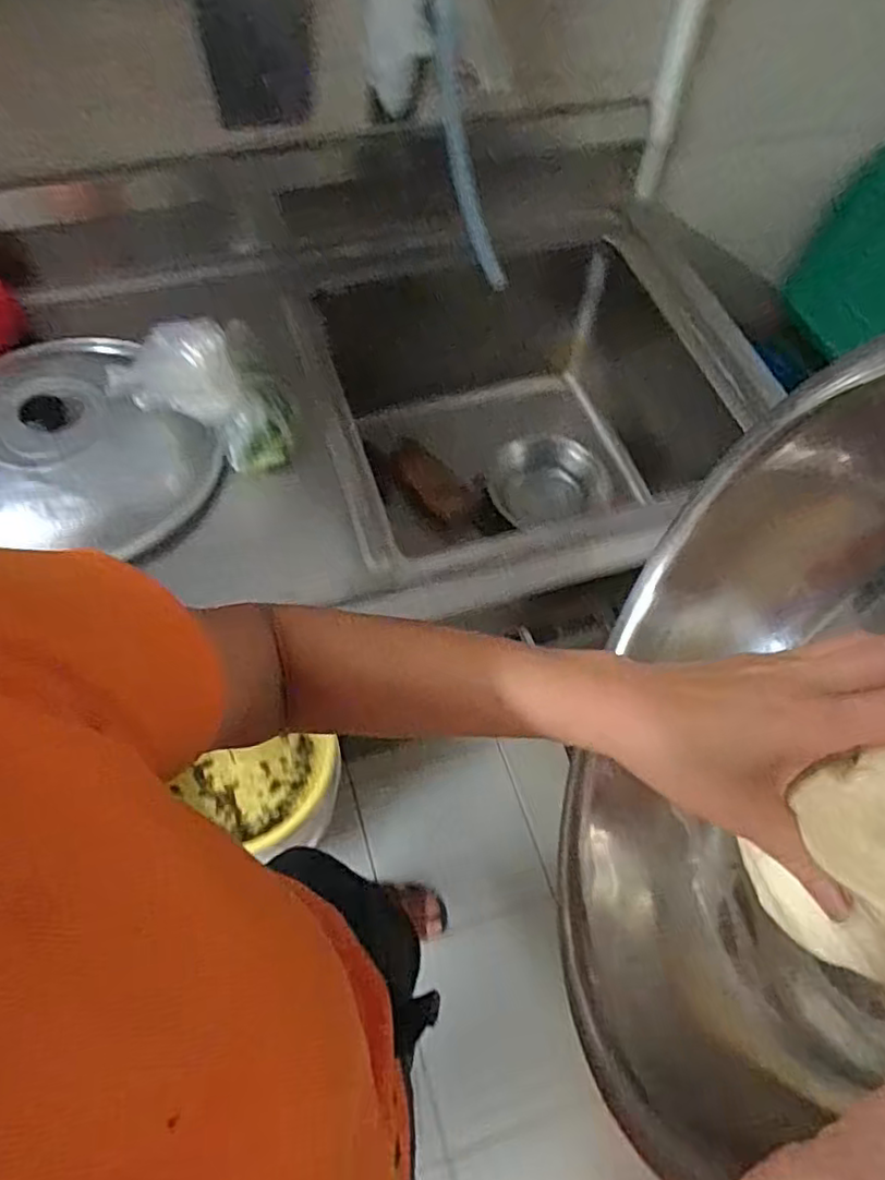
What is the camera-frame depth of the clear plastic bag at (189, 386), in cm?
75.6
